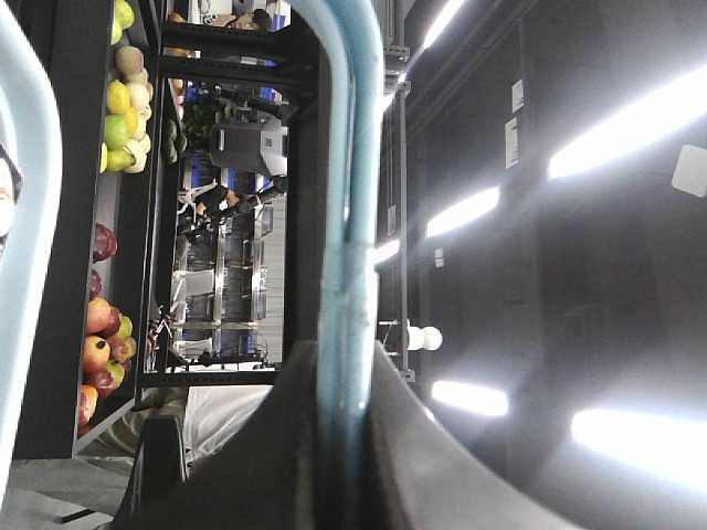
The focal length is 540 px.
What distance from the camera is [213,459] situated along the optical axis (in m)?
0.076

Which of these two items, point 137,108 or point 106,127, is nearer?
point 106,127

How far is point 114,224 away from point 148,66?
54.0 centimetres

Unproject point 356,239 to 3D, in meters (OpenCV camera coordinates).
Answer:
(0.003, 0.000, 0.106)

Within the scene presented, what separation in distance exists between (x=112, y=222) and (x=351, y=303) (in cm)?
146.6

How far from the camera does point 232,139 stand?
287.0 centimetres

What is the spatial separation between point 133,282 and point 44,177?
4.533 ft

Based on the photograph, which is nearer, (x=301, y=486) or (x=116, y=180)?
(x=301, y=486)

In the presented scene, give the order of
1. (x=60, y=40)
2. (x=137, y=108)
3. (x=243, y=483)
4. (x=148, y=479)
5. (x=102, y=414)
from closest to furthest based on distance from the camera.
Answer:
(x=243, y=483) → (x=148, y=479) → (x=60, y=40) → (x=102, y=414) → (x=137, y=108)

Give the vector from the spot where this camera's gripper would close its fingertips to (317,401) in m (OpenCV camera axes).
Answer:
(-0.004, -0.001, -0.022)

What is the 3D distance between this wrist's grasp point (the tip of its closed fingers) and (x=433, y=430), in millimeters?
39

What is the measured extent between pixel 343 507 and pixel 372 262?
0.043 metres

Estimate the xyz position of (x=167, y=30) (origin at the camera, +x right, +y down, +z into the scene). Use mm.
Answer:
(-556, -676, 1763)

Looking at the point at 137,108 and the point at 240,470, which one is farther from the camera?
the point at 137,108

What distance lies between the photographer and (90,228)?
0.952 m

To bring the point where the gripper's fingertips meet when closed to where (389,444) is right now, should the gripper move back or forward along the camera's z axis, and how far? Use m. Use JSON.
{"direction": "back", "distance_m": 0.038}

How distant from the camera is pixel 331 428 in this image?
0.092m

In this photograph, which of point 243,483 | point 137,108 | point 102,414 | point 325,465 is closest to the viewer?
point 243,483

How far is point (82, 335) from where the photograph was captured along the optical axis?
91.9 centimetres

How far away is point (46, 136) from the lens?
0.723ft

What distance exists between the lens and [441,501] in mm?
65

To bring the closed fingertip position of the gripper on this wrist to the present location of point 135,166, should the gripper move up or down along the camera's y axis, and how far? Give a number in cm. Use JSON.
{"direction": "up", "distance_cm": 22.7}

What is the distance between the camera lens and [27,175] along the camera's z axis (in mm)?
221

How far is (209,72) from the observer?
70.02 inches

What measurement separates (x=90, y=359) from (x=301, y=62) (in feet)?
3.833

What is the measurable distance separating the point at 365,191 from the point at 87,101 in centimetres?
102.3

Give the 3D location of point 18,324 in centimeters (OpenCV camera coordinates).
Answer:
(-12.4, 3.2, 21.2)
